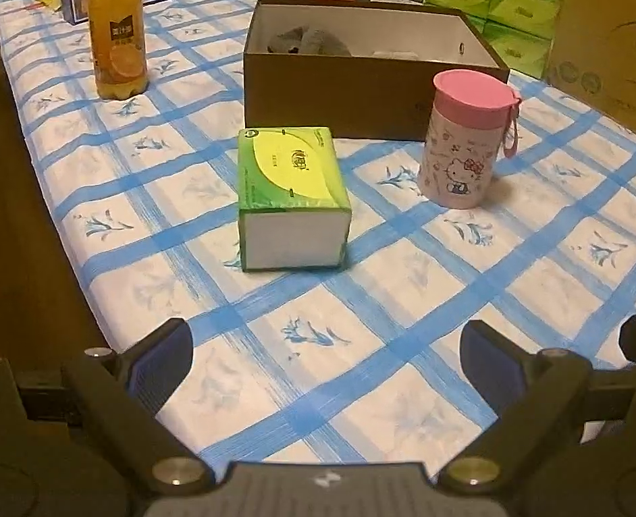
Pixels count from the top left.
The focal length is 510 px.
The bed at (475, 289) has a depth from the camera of 18.9 inches.
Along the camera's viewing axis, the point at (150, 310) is 17.2 inches out.
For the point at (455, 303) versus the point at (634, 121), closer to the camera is the point at (455, 303).
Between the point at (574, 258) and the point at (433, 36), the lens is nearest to the point at (574, 258).
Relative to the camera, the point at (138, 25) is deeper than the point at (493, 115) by 7.0 inches.
